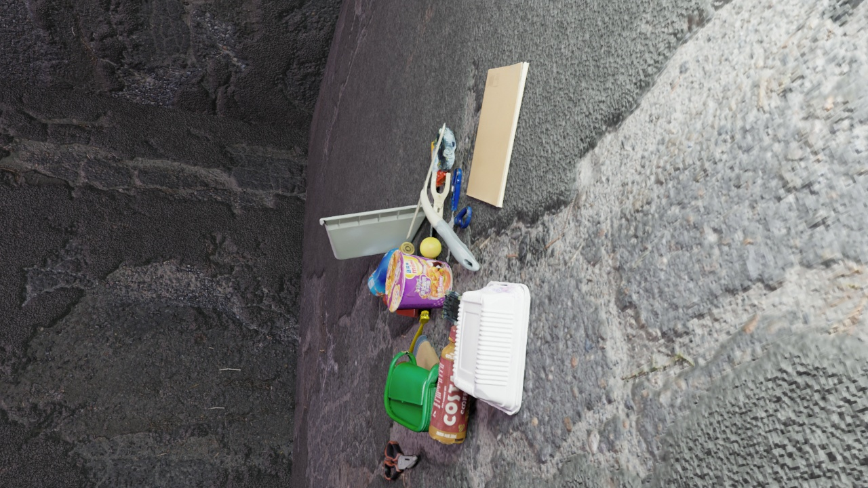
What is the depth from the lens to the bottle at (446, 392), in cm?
94.9
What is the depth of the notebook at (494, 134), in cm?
97.5
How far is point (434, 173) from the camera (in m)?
1.228
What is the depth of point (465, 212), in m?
1.086
